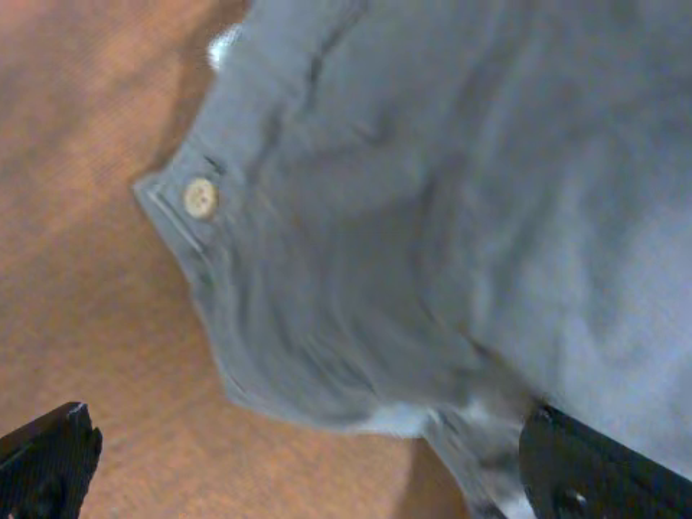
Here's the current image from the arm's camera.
**Question:** From the camera's point of view, which is nearer: the button near (198,196) or the spot at (528,436)?
**Answer:** The spot at (528,436)

**Question:** depth of the spot at (61,258)
**Answer:** Roughly 20.7 centimeters

**Question:** Which one is less deep in the scene, the spot at (36,22) or the spot at (349,469)?
**Answer:** The spot at (349,469)

